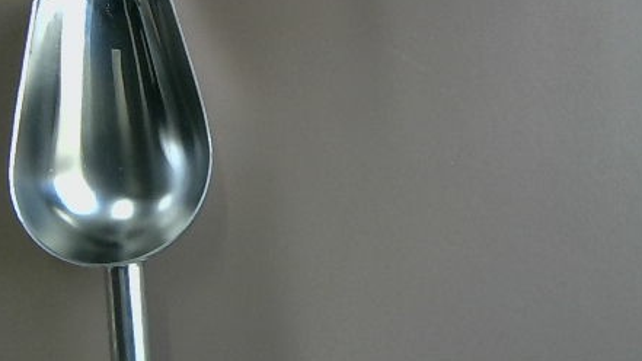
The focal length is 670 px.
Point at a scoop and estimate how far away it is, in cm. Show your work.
Location: (111, 156)
Edge pixels: (13, 203), (188, 224)
Span in pixels = sqrt((188 - 13)^2 + (224 - 203)^2) = 176 px
Physical span: about 8.2 cm
Depth = focal length * physical span / span in pixels = 670 * 8.2 / 176 = 31.2 cm
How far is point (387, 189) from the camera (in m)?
0.35
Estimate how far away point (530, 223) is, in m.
0.35
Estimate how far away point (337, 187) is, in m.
0.36
